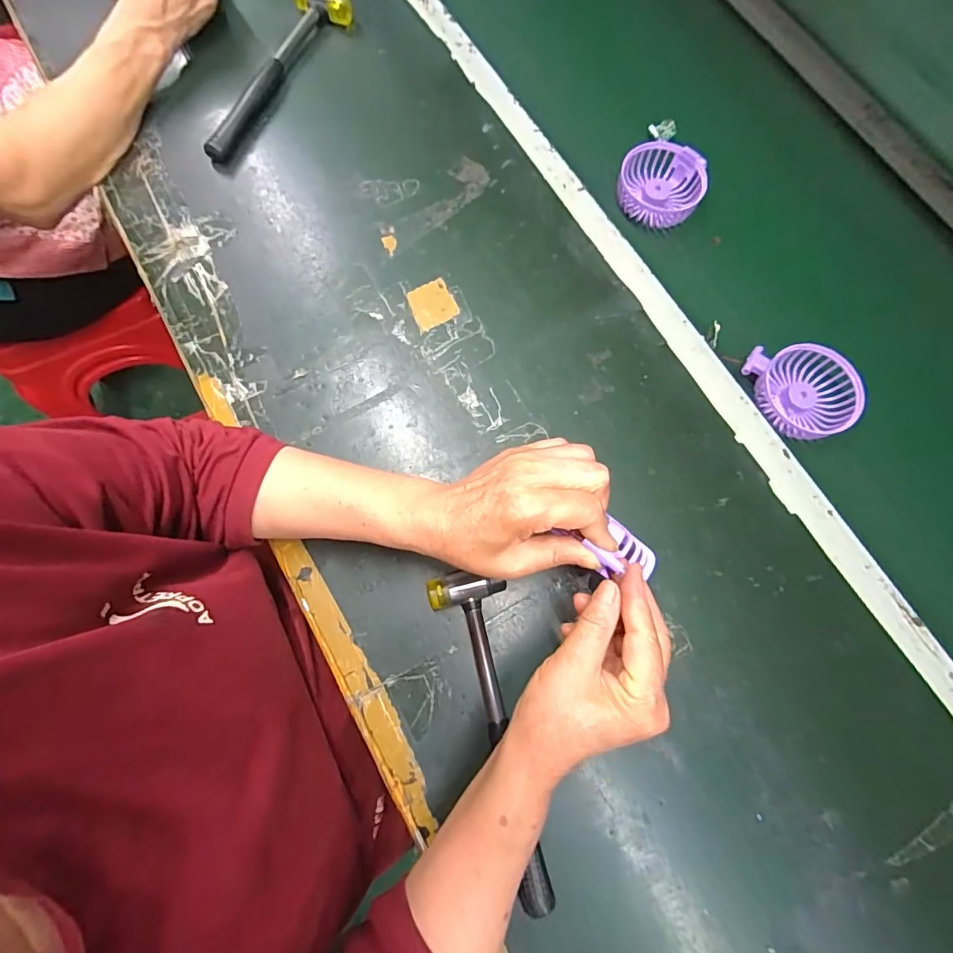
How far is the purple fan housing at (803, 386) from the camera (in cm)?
46.0
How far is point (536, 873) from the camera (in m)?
0.352
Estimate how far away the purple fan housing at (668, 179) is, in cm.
52.1
